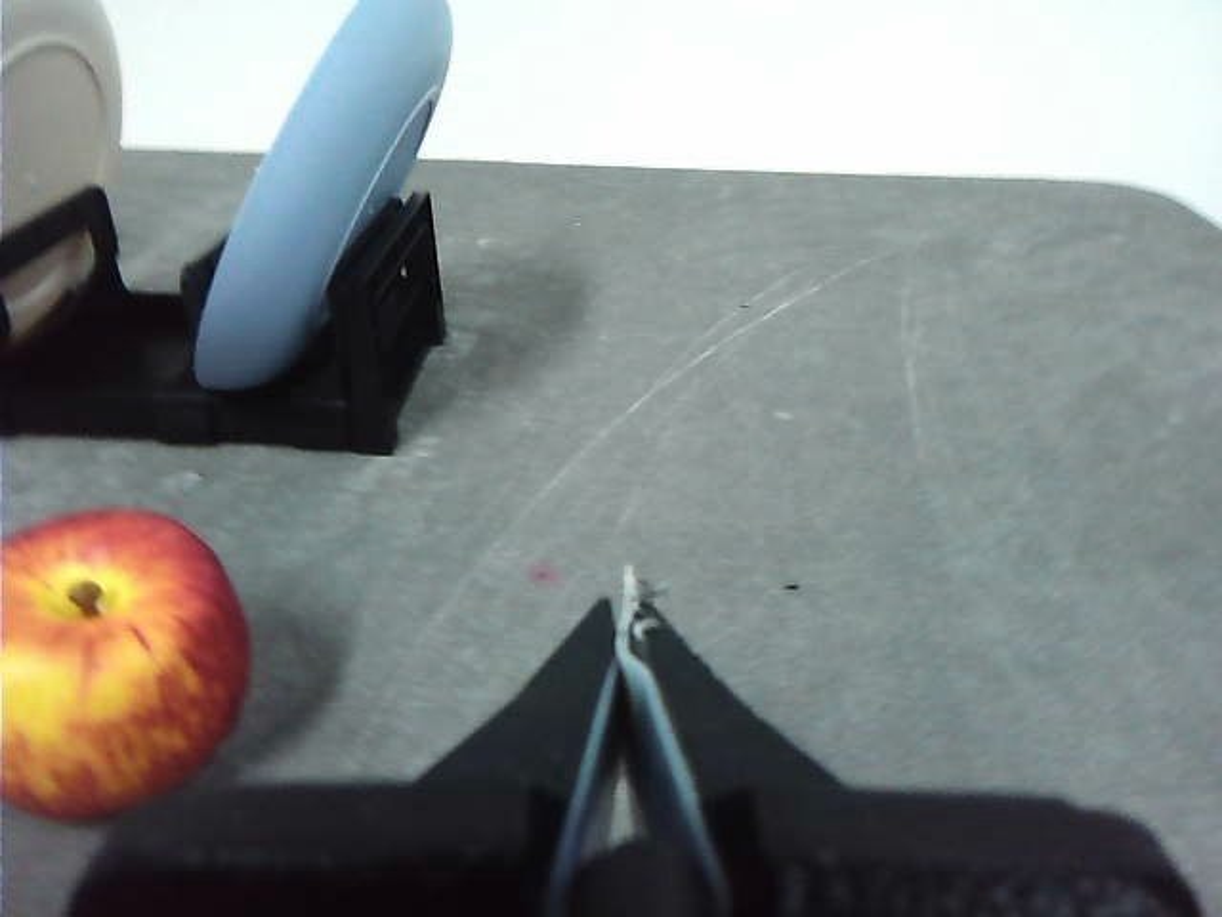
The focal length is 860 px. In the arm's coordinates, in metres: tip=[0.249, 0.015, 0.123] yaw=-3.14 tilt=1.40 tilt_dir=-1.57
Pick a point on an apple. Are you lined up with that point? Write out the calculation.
Apple: at (104, 660)
Going straight down, the gripper lands: below the image
Offset right in the image: about -0.117 m
Offset up in the image: about 0.042 m
Image right, in the arm's axes = (cos(yaw), sin(yaw)) = (cos(-3.14), sin(-3.14)) = (-1.000, -0.002)
Image up, in the arm's axes = (-sin(yaw), cos(yaw)) = (0.002, -1.000)
Move = offset right * image right + offset up * image up = -0.117 * (-1.000, -0.002) + 0.042 * (0.002, -1.000) = (0.117, -0.042) m
Goal = tip + move = (0.249, 0.015) + (0.117, -0.042) = (0.366, -0.027) m
Distance to move = sqrt(0.117^2 + (-0.042)^2) = 0.124 m
Lined up (within 0.02 m)? 0.124 >= 0.02, so no
